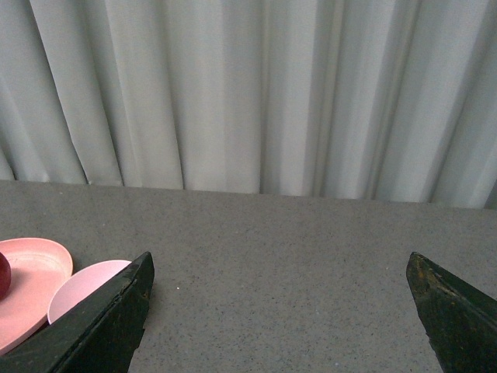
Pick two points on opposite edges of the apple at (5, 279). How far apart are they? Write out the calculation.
Physical size ≈ 5.2 cm
Endpoints: (5, 258), (5, 294)
Size in pixels = 294 - 258 = 36 px
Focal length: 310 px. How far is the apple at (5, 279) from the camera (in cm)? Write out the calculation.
Distance = focal length · physical size / size in pixels = 310 · 5.2 / 36 = 44.8 cm
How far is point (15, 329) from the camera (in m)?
0.392
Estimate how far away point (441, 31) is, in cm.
52.0
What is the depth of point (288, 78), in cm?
56.9
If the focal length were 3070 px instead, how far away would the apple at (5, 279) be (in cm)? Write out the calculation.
Distance = focal length · physical size / size in pixels = 3070 · 5.2 / 36 = 443.4 cm
